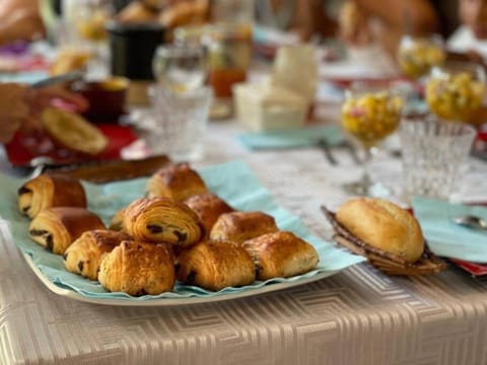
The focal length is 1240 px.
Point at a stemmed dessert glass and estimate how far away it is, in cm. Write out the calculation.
Position in the image: (369, 124)
Edge pixels: (360, 194), (374, 85)
Apparent size = sqrt((374 - 360)**2 + (194 - 85)**2) = 110 px
True size ~ 14.7 cm
Depth = focal length * true size / apparent size = 1240 * 14.7 / 110 = 165.7 cm
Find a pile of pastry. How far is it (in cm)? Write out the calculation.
Position in the image: (162, 236)
Edge pixels: (20, 210), (317, 257)
Apparent size = sqrt((317 - 20)**2 + (257 - 210)**2) = 301 px
True size ~ 30.4 cm
Depth = focal length * true size / apparent size = 1240 * 30.4 / 301 = 125.2 cm
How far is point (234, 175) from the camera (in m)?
1.591
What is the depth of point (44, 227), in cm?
132.9
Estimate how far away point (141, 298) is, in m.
1.187
